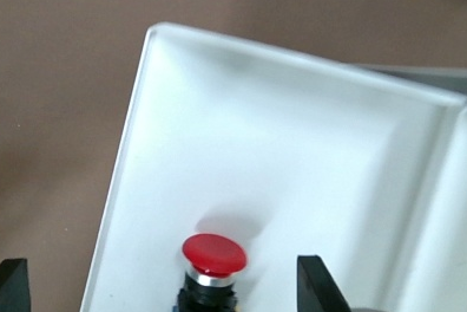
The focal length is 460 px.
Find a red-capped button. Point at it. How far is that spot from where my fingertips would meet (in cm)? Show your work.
Where the fingertips would meet: at (162, 265), depth ≈ 16.4 cm
Red-capped button: at (215, 255), depth ≈ 25.7 cm
Ahead = object depth - fingertip depth = 25.7 - 16.4 = 9.3 cm
Right of the fingertips ≈ 2.4 cm
Down from the fingertips ≈ 2.9 cm
Total distance = sqrt(ahead^2 + right^2 + down^2) = sqrt(9.3^2 + 2.4^2 + 2.9^2) = 10.0 cm
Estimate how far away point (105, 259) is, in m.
0.28
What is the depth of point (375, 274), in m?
0.28
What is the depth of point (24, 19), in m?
0.42
